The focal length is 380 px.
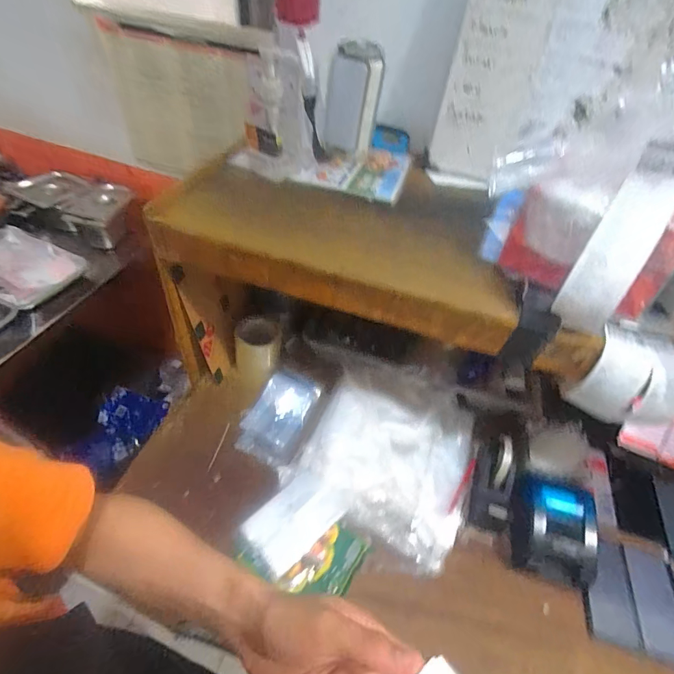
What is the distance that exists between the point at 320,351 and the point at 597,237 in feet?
1.798

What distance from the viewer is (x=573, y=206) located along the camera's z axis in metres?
0.437

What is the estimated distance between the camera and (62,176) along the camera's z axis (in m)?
1.012

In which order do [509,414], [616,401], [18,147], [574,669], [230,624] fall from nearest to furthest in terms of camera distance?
[230,624] < [616,401] < [574,669] < [509,414] < [18,147]

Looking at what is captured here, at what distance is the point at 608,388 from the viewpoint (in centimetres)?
47.0

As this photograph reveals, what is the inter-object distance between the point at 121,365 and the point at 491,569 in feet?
4.083

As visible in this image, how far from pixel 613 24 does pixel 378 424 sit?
2.403 feet

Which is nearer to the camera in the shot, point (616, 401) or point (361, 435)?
point (616, 401)

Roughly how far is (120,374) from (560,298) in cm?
135.7

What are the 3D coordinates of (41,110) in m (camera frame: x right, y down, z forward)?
(-0.740, -0.568, 0.958)

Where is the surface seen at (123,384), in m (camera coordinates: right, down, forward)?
(-0.750, 0.168, 1.342)

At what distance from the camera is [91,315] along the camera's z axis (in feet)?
3.981

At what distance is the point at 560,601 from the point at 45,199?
1372mm

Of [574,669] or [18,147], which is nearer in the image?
[574,669]

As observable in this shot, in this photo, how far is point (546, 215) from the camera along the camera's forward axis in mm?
461

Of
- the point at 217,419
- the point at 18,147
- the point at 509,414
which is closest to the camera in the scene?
the point at 509,414

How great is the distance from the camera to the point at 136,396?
4.436ft

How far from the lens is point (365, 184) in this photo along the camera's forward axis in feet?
2.158

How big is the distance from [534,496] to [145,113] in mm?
1115

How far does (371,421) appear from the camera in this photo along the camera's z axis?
28.67 inches

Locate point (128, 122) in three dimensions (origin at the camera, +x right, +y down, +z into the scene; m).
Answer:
(-0.488, -0.503, 0.895)

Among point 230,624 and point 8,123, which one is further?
point 8,123

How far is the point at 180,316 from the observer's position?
0.687m
